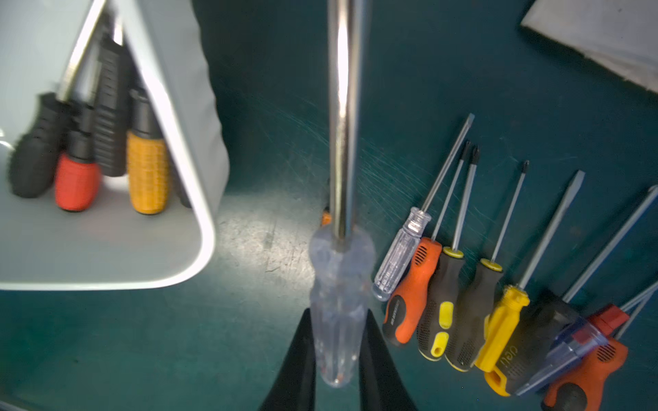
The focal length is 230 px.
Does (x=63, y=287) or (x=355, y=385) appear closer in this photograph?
(x=355, y=385)

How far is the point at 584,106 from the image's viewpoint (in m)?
0.155

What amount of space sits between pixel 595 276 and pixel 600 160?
0.088m

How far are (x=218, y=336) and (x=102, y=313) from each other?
4.44 inches

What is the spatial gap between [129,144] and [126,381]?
248mm

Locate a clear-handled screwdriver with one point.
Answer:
(338, 277)

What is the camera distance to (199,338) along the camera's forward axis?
0.718ft

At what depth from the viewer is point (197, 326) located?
8.48 inches

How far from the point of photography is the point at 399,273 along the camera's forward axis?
0.175 meters

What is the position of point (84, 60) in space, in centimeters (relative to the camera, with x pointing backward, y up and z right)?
(-13.5, 7.6, -14.3)

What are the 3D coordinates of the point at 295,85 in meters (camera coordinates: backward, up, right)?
(-0.163, 0.075, -0.023)

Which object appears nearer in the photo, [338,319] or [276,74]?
[338,319]

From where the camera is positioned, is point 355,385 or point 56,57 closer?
point 355,385

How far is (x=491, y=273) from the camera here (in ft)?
0.553

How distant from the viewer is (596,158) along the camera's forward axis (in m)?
0.162

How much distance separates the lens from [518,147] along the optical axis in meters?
0.164

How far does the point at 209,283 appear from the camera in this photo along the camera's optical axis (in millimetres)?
204

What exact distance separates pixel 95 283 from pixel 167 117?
0.103m
